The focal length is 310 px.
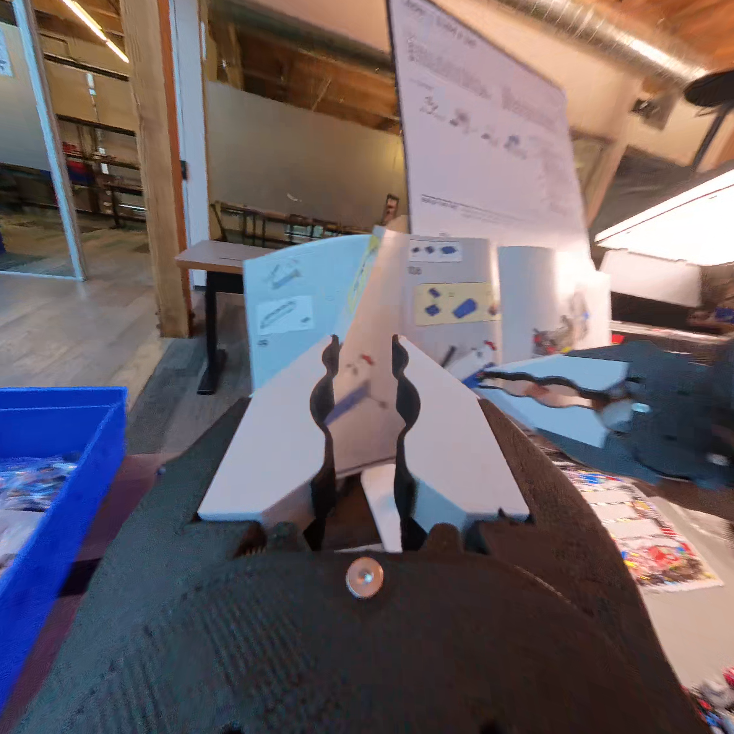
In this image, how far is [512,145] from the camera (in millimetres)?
341

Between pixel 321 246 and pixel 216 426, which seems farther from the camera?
pixel 321 246

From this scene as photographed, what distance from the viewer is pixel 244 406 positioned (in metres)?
0.092

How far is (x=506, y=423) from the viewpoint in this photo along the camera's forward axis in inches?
3.39

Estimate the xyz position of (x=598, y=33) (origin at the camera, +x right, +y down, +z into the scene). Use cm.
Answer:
(181.2, -261.2, 241.1)

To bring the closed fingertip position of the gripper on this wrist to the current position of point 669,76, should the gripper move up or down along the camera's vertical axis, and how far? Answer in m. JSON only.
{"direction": "up", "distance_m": 2.540}

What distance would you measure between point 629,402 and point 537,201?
0.844 feet

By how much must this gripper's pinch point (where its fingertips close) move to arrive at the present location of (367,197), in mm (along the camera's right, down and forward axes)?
(11, -1915, 3343)

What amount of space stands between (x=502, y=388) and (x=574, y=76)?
15.482 ft

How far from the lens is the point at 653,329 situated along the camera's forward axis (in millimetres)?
504

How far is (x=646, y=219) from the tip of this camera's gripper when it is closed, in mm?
521

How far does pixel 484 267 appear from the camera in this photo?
0.909ft

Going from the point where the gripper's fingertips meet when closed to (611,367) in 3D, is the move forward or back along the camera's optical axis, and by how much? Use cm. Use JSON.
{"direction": "forward", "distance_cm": 6.9}

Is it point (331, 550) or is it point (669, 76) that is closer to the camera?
point (331, 550)

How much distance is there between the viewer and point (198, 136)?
277.0 centimetres

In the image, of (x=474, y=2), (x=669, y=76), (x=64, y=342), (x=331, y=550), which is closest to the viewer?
(x=331, y=550)

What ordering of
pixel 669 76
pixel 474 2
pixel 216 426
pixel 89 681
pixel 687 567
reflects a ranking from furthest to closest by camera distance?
pixel 669 76 > pixel 474 2 > pixel 687 567 > pixel 216 426 > pixel 89 681

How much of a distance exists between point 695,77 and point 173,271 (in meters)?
4.647

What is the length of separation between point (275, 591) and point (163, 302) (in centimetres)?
252.2

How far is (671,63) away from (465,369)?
4277 millimetres

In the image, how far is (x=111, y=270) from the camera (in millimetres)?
3447

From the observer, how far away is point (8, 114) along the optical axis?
2442 millimetres

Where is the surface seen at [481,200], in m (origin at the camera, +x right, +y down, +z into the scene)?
(0.115, -0.167, 0.310)

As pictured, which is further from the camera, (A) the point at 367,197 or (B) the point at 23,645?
(A) the point at 367,197

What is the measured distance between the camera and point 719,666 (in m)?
0.317

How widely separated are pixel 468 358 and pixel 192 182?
360.4 cm

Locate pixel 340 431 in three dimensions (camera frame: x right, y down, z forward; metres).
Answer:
(-0.020, 0.049, 0.235)
